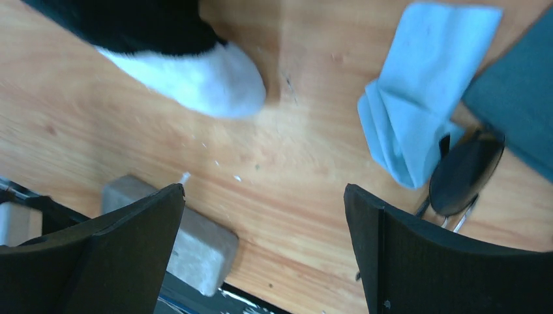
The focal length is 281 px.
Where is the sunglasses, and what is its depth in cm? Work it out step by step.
Location: (466, 171)
Endpoints: (448, 217), (478, 127)
Size in pixels = sqrt((478 - 448)^2 + (217 - 127)^2) = 95 px
Actual size ≈ 6.5 cm
Distance from the camera = focal length * actual size / size in pixels = 281 * 6.5 / 95 = 19.2 cm
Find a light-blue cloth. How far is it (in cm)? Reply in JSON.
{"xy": [424, 86], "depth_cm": 18.2}
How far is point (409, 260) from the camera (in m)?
0.080
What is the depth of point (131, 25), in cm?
14.4
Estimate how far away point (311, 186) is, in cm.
24.6
